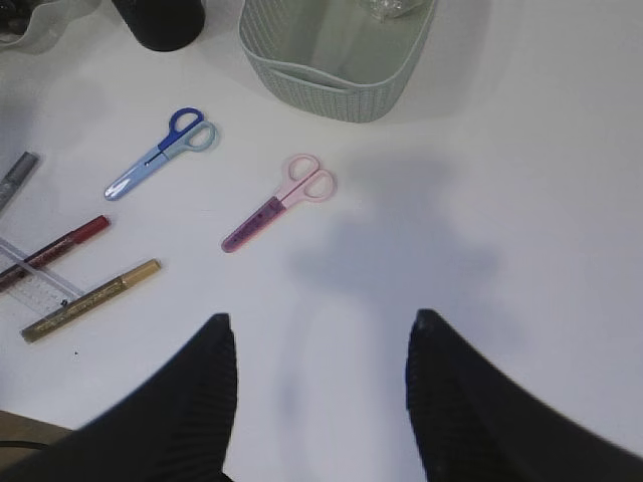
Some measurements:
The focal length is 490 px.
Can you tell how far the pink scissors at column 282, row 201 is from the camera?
The camera is 462 millimetres from the pink scissors at column 282, row 201.

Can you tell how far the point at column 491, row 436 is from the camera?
The camera is 70 millimetres from the point at column 491, row 436.

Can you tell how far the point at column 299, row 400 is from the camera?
The camera is 415 millimetres from the point at column 299, row 400.

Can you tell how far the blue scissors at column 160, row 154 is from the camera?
The camera is 482 millimetres from the blue scissors at column 160, row 154.

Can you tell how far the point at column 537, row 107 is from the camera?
The camera is 479 millimetres from the point at column 537, row 107.

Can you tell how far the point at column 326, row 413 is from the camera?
The camera is 411 millimetres from the point at column 326, row 413.

